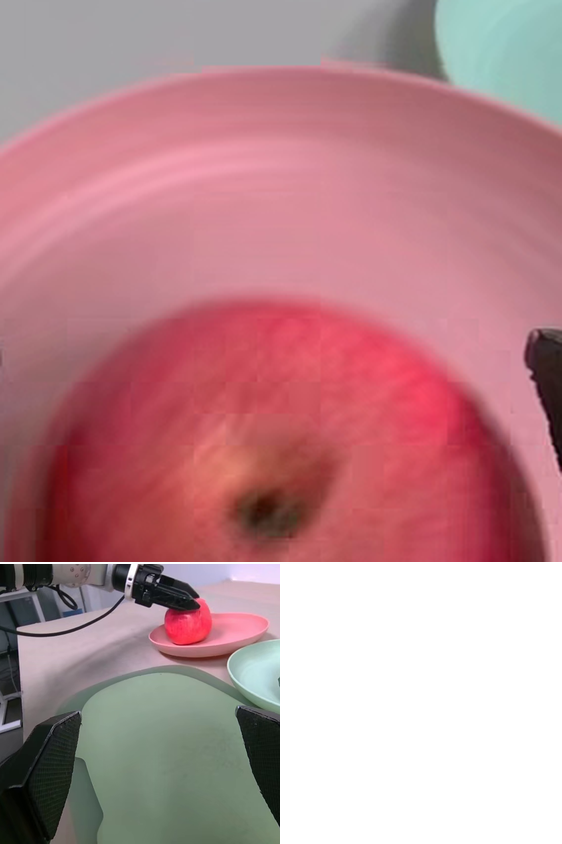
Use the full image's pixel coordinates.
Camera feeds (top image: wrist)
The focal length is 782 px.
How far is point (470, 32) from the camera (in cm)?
25.2
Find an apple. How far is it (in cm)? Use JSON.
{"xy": [273, 547], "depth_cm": 8.5}
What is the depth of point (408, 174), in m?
0.201
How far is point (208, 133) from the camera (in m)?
0.211
